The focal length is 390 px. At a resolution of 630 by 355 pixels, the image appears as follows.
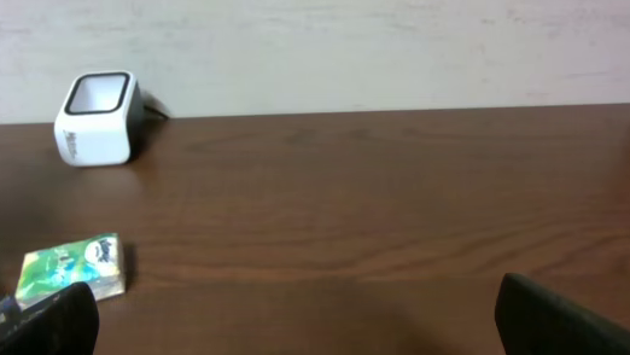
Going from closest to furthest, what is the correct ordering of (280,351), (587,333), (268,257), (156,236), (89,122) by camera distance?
(587,333)
(280,351)
(268,257)
(156,236)
(89,122)

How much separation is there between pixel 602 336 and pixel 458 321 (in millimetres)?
235

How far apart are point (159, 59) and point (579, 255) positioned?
1.794 ft

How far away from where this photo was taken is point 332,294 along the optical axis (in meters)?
0.305

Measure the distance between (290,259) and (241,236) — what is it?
0.055 m

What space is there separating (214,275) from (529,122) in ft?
1.584

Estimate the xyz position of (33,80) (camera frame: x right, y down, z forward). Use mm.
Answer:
(-421, -145, 553)

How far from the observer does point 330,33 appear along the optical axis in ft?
1.799

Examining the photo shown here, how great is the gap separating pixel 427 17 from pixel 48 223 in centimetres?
53.0

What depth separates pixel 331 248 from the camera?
349 millimetres

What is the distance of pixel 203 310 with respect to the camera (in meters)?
0.290

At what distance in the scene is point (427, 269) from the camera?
32.8cm

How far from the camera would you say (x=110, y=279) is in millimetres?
287

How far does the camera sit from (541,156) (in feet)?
1.597

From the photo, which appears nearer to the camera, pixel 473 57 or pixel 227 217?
pixel 227 217

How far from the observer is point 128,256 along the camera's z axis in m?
0.340

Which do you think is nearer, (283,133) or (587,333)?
(587,333)

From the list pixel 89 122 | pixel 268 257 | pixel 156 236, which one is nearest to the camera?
pixel 268 257

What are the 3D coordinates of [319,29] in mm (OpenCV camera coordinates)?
(5, -207, 545)

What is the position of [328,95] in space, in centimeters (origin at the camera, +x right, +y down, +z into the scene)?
(2.0, -12.4, 59.6)

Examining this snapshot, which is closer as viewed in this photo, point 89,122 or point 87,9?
point 89,122

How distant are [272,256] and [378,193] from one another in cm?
14.2

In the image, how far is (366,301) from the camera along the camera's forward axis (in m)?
0.299
